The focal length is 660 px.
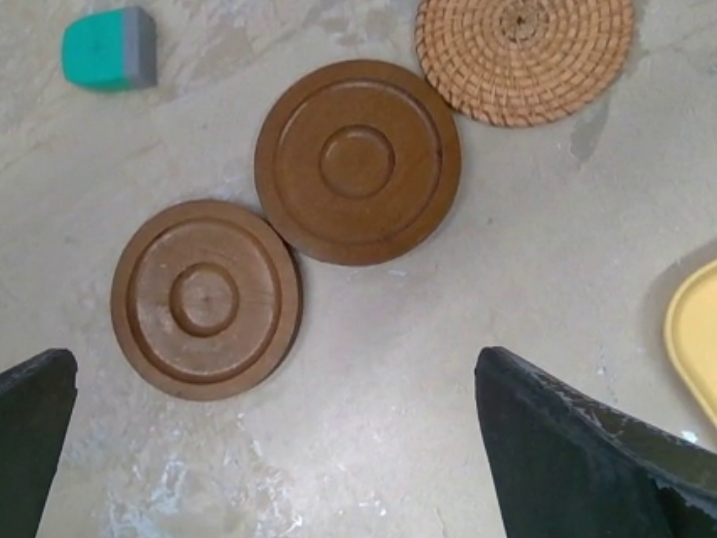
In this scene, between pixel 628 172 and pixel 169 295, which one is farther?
pixel 169 295

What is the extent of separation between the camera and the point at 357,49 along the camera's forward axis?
14.05 inches

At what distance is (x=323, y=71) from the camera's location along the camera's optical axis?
1.143 feet

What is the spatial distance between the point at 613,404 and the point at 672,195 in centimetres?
10.5

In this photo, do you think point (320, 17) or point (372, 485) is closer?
point (372, 485)

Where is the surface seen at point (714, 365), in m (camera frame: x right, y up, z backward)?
(0.164, -0.045, -0.315)

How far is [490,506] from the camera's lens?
12.99 inches

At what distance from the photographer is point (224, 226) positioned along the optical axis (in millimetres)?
352

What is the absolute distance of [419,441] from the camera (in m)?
0.338

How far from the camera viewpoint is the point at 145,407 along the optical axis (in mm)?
363

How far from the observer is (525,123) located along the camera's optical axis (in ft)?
1.096

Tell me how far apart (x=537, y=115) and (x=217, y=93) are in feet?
0.576

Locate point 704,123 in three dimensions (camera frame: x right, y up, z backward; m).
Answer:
(0.167, 0.071, -0.326)

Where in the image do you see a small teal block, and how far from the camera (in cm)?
(111, 49), 35.8 cm

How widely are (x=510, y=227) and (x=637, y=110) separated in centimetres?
8.4

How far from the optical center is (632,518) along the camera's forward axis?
83mm

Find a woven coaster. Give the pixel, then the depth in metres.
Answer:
[524,24], 0.338 metres

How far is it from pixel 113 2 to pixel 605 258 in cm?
31.7

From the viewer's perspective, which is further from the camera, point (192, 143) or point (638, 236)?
point (192, 143)
